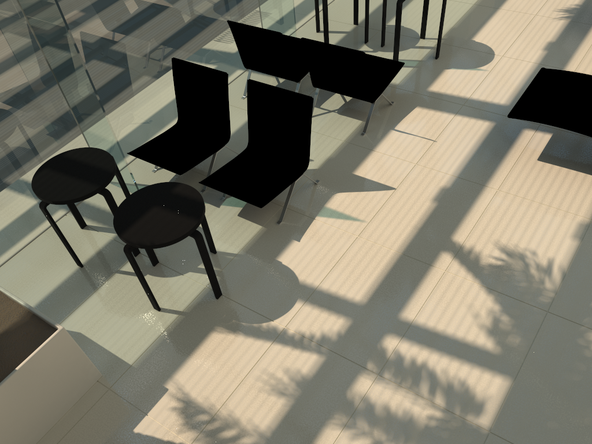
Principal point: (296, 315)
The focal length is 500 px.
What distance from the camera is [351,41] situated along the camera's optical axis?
21.4 ft

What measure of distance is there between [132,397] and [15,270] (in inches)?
75.3

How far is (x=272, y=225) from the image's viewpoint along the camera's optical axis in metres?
4.63

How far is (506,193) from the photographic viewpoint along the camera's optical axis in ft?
15.1

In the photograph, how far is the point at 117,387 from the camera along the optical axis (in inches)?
148

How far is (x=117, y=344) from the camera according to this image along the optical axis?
157 inches

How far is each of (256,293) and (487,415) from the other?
199 centimetres

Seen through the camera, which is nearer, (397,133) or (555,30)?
(397,133)

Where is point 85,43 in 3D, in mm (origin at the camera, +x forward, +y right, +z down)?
(4440, -1856, -2403)

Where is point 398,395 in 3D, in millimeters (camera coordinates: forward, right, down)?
(3518, 716, 554)

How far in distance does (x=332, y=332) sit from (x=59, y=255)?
267 centimetres

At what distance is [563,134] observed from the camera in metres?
5.02

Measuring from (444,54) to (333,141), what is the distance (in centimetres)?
212

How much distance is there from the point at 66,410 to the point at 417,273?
2901mm

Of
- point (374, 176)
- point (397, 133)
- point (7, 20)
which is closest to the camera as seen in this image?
point (7, 20)

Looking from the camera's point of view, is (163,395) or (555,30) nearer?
(163,395)

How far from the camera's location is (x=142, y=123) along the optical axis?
532 cm

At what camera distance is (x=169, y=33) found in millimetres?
5131

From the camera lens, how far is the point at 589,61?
18.8ft

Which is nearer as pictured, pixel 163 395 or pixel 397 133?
pixel 163 395

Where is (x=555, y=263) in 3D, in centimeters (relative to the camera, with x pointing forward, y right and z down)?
(408, 210, -42)

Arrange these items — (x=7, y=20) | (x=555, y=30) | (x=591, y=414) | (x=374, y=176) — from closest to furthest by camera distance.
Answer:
1. (x=591, y=414)
2. (x=7, y=20)
3. (x=374, y=176)
4. (x=555, y=30)

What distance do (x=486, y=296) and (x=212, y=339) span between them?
217 cm
